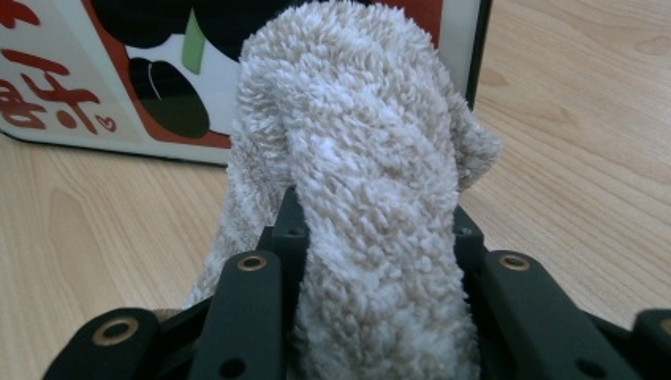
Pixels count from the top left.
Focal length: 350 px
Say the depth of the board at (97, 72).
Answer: Approx. 0.16 m.
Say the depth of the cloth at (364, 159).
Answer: Approx. 0.08 m.
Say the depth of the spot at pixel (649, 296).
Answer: Approx. 0.12 m.
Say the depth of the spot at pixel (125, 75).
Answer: Approx. 0.16 m.
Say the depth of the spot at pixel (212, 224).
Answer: Approx. 0.17 m.
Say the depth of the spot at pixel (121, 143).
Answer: Approx. 0.20 m.
